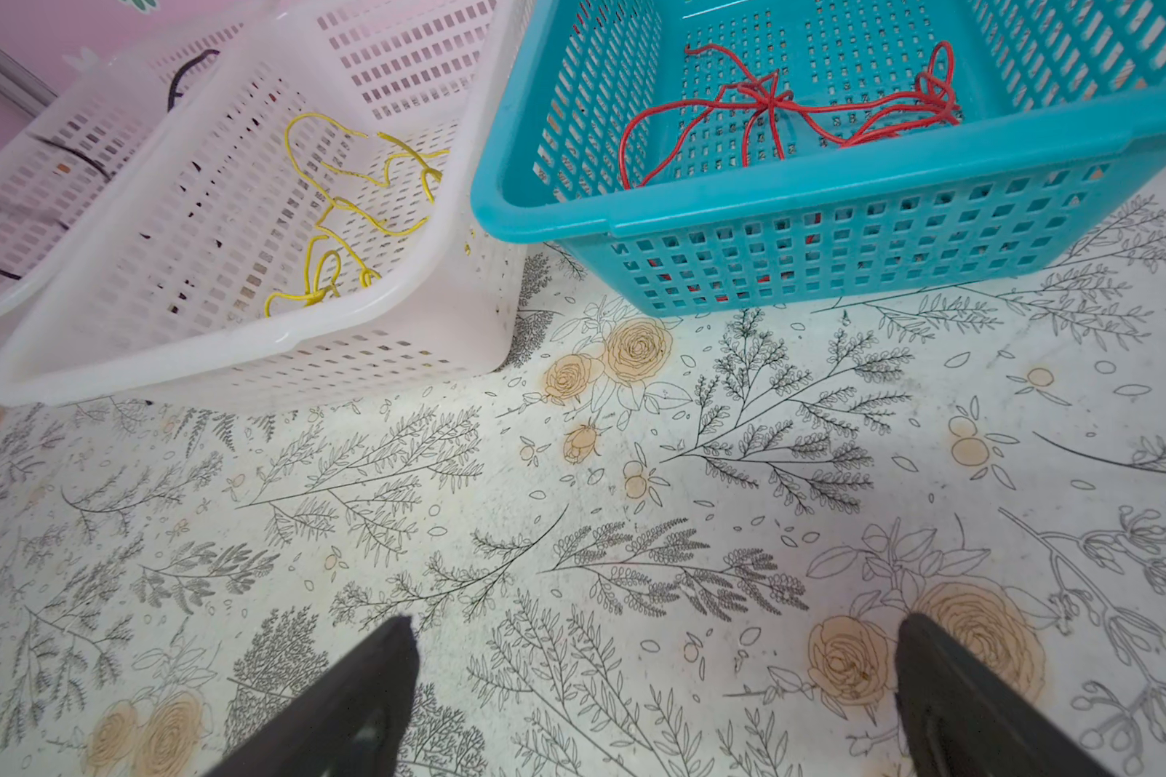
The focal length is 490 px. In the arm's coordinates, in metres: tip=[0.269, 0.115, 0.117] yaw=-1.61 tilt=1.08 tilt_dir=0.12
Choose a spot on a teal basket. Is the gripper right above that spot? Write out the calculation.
Teal basket: at (1118, 42)
Where the gripper would land: (734, 679)
Gap right in the image: about 0.176 m
Gap up in the image: about 0.185 m
Image right, in the arm's axes = (cos(yaw), sin(yaw)) = (cos(-1.61), sin(-1.61)) = (-0.039, -0.999)
Image up, in the arm's axes = (-sin(yaw), cos(yaw)) = (0.999, -0.039)
Move = gap right * image right + gap up * image up = 0.176 * (-0.039, -0.999) + 0.185 * (0.999, -0.039) = (0.178, -0.183) m
Goal = tip + move = (0.269, 0.115) + (0.178, -0.183) = (0.447, -0.068) m
Length of the move = sqrt(0.178^2 + (-0.183)^2) = 0.255 m
Lined up (within 0.02 m)? 0.255 >= 0.02, so no
